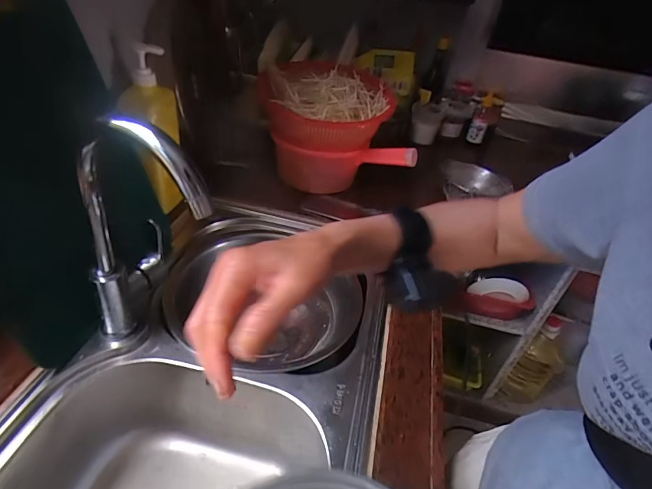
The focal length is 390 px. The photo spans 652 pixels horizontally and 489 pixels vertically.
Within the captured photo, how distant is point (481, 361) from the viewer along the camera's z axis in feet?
4.410

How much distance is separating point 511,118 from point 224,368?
131.0 cm

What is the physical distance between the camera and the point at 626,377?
0.680 ft

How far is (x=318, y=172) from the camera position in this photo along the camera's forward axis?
85.2 cm

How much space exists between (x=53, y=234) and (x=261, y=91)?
0.559 m

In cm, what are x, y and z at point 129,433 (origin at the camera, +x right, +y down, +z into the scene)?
(-29.9, 28.7, 59.8)

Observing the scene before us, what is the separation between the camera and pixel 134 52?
1.992 feet

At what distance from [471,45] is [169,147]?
121.5 cm

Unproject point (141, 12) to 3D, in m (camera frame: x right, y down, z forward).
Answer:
(-0.505, -0.636, 1.081)

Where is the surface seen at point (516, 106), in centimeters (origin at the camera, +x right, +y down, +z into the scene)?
(59.7, -43.3, 123.5)

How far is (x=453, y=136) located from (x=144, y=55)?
3.031 ft

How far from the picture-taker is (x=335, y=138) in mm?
766

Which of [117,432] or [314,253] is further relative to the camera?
[117,432]

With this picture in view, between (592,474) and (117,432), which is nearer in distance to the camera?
(592,474)

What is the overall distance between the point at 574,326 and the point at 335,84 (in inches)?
50.23

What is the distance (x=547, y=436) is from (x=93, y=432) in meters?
0.586

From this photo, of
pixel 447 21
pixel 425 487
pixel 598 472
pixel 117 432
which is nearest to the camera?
pixel 598 472

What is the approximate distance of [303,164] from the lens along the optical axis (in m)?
0.846

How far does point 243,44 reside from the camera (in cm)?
110.7

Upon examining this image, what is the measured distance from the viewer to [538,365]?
1296mm

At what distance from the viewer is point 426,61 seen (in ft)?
4.015

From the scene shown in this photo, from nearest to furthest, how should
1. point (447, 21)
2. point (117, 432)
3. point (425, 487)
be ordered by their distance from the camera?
point (425, 487) < point (117, 432) < point (447, 21)

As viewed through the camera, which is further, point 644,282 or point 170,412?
point 170,412
